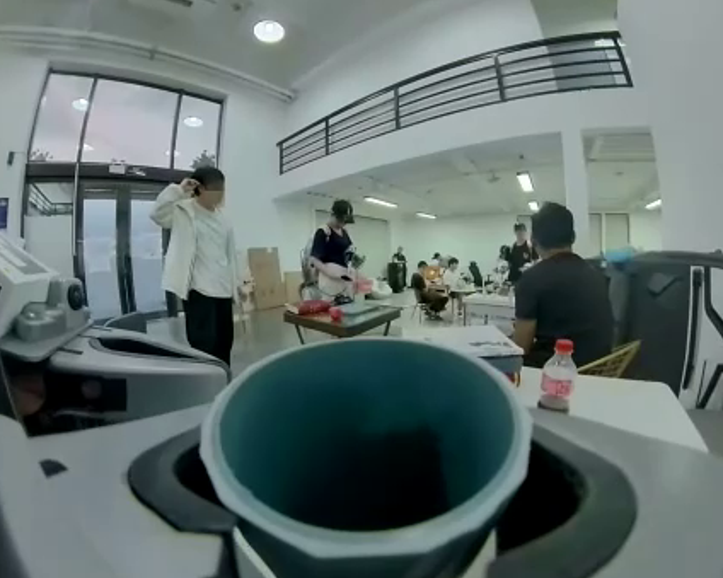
[request] What's nearer the camera in this picture, pixel (237, 227) or pixel (374, 53)? Tell me briefly.
[reply] Pixel (374, 53), by the look of it.
[request] What's the distance to pixel (154, 239) from the camera position (m)? Round it. Tell me briefly.
[reply] Somewhere near 3.9 meters.
[request] What's the distance to pixel (451, 232) from the camera position (m)? Round it. Tell me briefly.
[reply] 6.7 meters from the camera.
